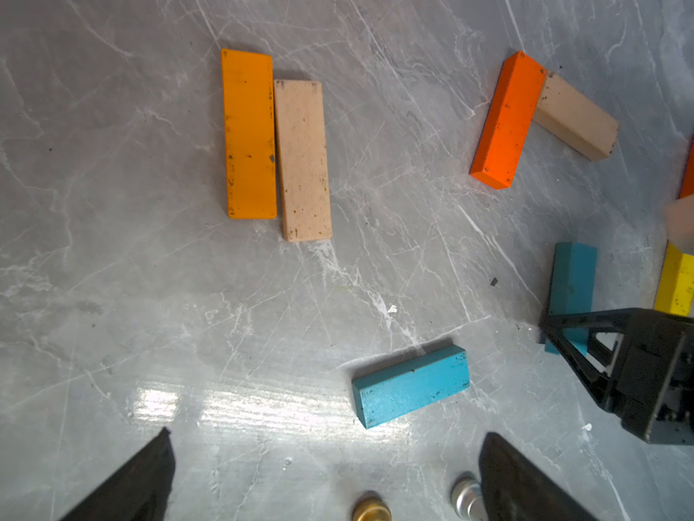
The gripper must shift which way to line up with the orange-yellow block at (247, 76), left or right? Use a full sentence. Relative to the end effector, the orange-yellow block at (247, 76) falls on the left.
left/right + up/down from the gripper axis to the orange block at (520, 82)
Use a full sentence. The in-plane displacement from the gripper axis to the orange block at (520, 82) amounts to 14.2 centimeters to the right and 10.2 centimeters up.
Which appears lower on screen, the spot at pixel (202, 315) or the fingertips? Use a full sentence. In the picture, the fingertips appear lower than the spot at pixel (202, 315).
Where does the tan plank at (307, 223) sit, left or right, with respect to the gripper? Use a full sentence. Measured against the claw, the tan plank at (307, 223) lies left.
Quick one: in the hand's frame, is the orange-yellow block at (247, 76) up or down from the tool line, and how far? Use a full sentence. The up/down move of the end effector in its own frame that lines it up with the orange-yellow block at (247, 76) is 10.2 centimeters up.
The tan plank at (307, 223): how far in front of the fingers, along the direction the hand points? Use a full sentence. The approach-axis offset between the TCP and the tan plank at (307, 223) is 12.4 centimeters.
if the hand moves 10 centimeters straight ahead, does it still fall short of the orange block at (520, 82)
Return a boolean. true
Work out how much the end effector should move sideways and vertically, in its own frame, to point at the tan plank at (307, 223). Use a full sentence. In the end effector's frame, pointing the fingers straight at the tan plank at (307, 223) calls for a shift of 1.4 centimeters to the left and 2.6 centimeters up.
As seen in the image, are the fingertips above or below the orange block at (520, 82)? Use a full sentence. The fingertips appear below the orange block at (520, 82) in the image.
